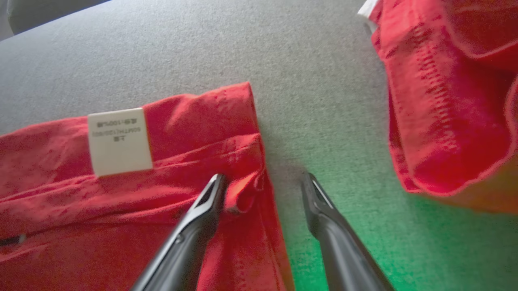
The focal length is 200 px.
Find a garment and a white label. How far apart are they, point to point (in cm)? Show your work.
Garment: at (96, 221), depth ≈ 9.4 cm
White label: at (117, 128), depth ≈ 9.8 cm
Gap in the image plane ≈ 4.6 cm
Depth gap = 9.8 − 9.4 = 0.4 cm
Straight-line distance = √(gap in the image plane² + depth gap²) = √(4.6² + 0.4²) = 4.6 cm
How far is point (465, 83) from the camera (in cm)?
6.7
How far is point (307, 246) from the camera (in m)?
0.090
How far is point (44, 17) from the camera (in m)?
0.358
